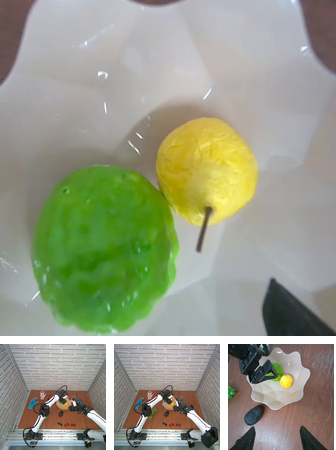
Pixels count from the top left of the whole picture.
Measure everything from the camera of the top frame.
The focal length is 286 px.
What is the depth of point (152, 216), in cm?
13.1
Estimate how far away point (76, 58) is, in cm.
14.8
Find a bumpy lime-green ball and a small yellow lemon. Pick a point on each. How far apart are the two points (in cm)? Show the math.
Bumpy lime-green ball: pixel (105, 249), depth ≈ 12.1 cm
Small yellow lemon: pixel (207, 170), depth ≈ 13.6 cm
Difference across the image ≈ 5.6 cm
Depth difference = 13.6 − 12.1 = 1.5 cm
Total distance = √(difference across the image² + depth difference²) = √(5.6² + 1.5²) = 5.8 cm
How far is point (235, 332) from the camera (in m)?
0.167
